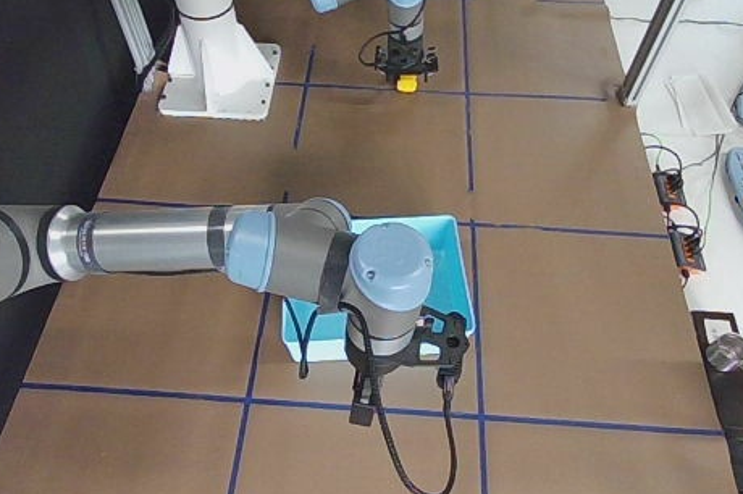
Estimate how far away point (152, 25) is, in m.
1.378
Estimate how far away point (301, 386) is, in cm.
103.7
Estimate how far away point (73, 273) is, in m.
0.737
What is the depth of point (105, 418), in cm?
100.6
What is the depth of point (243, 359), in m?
1.065
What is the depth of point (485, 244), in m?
1.210
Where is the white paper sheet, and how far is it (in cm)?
(700, 112), 156.4 cm
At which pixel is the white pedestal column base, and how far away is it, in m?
(215, 66), 1.373 m
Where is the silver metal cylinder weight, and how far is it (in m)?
(729, 351), 1.091 m
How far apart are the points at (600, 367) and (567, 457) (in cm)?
17.9
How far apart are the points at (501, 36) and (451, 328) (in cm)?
116.4
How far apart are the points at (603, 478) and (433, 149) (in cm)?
74.2
